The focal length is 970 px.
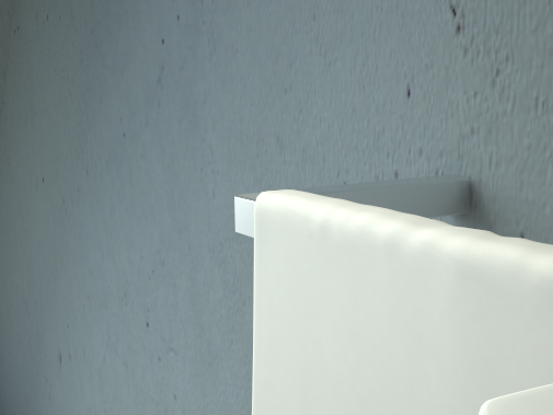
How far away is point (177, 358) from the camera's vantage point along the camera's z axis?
4.56 ft

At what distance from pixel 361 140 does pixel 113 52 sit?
684mm

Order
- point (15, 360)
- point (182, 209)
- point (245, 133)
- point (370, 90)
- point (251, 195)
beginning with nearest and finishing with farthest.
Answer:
point (251, 195)
point (370, 90)
point (245, 133)
point (182, 209)
point (15, 360)

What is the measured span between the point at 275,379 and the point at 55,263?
1288 millimetres

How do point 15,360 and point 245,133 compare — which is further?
point 15,360

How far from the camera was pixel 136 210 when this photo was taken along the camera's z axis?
1.48 meters

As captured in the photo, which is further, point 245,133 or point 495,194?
point 245,133

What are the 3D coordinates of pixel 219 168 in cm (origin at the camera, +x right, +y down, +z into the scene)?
(-7, -5, 121)

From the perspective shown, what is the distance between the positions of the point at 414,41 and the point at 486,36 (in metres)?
0.09

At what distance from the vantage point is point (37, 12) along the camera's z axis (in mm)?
1846

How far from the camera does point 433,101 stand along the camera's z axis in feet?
2.75

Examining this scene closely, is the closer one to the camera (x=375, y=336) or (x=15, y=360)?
(x=375, y=336)

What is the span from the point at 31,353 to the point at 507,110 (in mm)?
1614

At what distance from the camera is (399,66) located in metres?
0.87

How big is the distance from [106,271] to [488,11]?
3.30ft

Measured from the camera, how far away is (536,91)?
0.73 meters

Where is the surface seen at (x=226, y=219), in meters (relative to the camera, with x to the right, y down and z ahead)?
(-0.06, 0.02, 1.21)

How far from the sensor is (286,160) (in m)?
1.06

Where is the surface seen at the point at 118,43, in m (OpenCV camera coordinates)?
(-0.24, -0.25, 1.48)

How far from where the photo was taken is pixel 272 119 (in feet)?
3.56

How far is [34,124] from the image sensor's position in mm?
1942

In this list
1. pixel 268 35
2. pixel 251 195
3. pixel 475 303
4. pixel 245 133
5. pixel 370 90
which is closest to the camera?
pixel 475 303

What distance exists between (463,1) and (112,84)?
2.74ft
